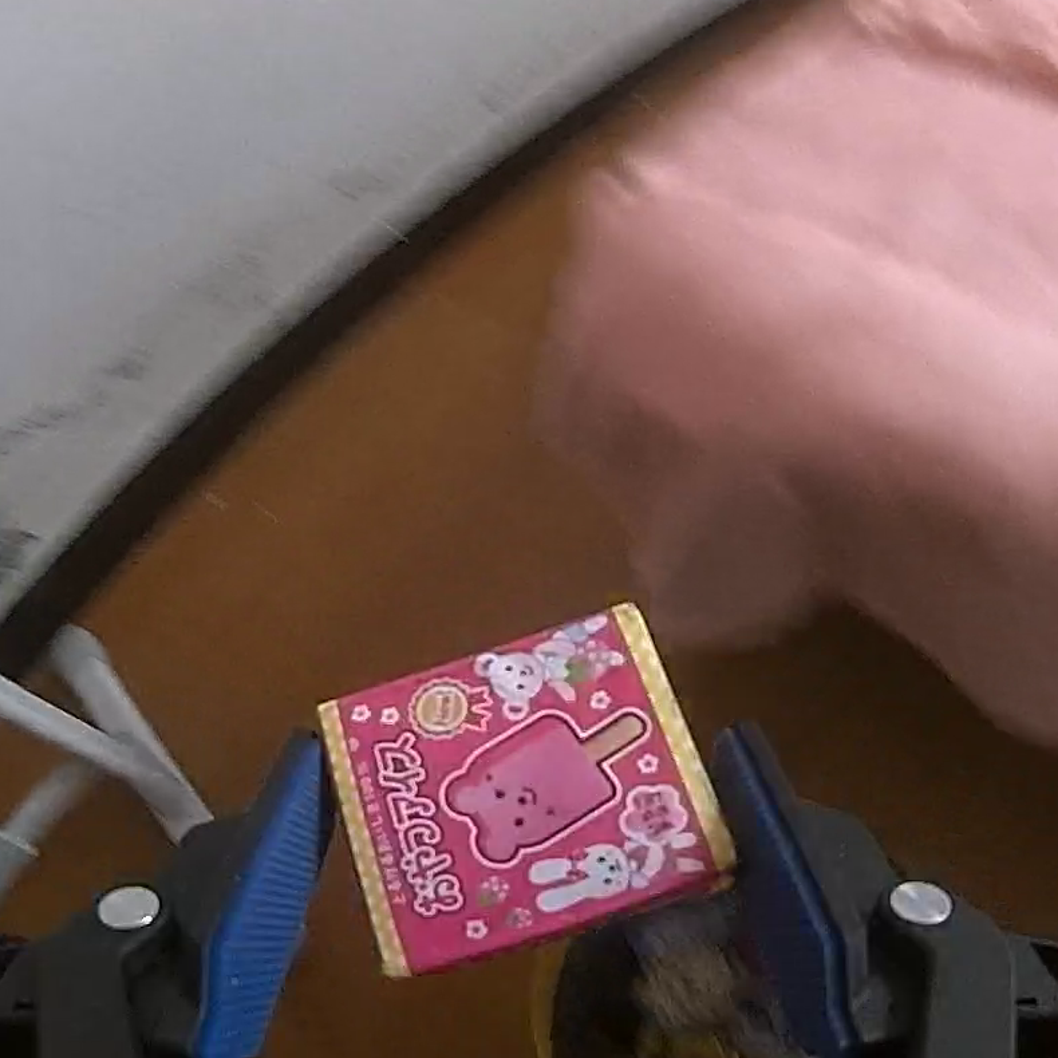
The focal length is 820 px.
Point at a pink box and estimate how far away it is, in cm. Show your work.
Pixel: (524, 790)
Endpoints: (351, 843), (691, 739)
Size in pixels = sqrt((691 - 351)^2 + (843 - 739)^2) = 356 px
Actual size: about 4.9 cm
Distance from the camera = focal length * actual size / size in pixels = 820 * 4.9 / 356 = 11.3 cm
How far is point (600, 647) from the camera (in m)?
0.118
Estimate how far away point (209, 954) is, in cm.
7.1
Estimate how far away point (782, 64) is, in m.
0.528
